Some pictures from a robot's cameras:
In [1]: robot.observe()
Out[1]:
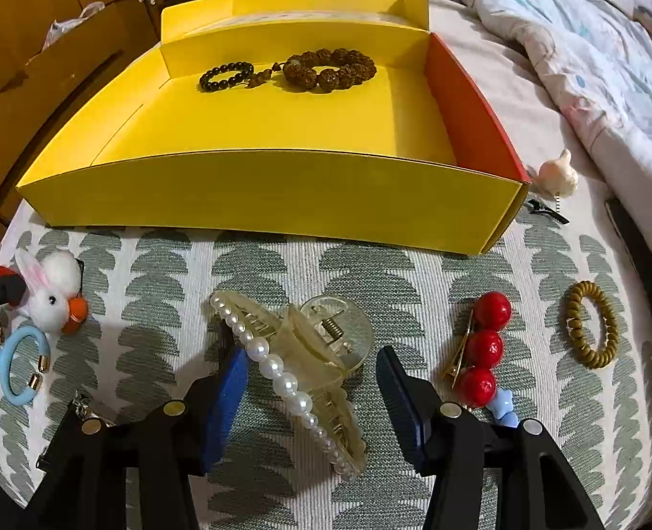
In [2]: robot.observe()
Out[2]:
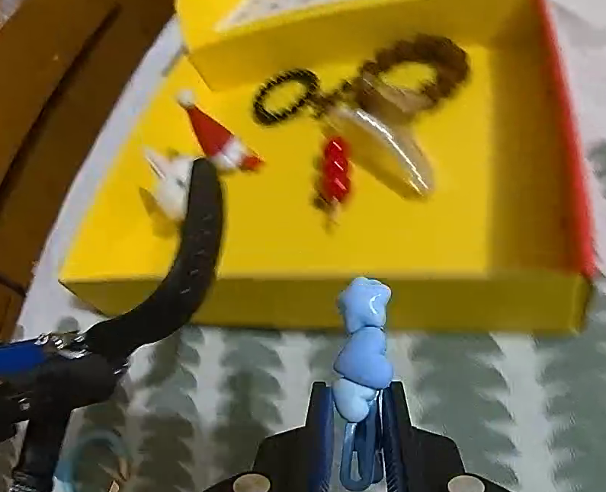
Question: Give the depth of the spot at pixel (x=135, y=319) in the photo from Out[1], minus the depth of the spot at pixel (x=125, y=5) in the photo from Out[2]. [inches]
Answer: -41.8 inches

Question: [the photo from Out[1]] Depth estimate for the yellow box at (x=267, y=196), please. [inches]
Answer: 5.3 inches

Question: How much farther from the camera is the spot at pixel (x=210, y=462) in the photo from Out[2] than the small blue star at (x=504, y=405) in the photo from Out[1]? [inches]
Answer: 6.0 inches

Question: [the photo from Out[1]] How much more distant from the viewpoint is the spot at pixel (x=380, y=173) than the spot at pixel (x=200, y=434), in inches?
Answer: 1.8 inches

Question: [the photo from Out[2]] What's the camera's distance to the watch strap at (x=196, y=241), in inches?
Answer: 6.1 inches

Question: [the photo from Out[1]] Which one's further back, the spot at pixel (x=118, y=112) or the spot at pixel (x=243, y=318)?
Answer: the spot at pixel (x=118, y=112)

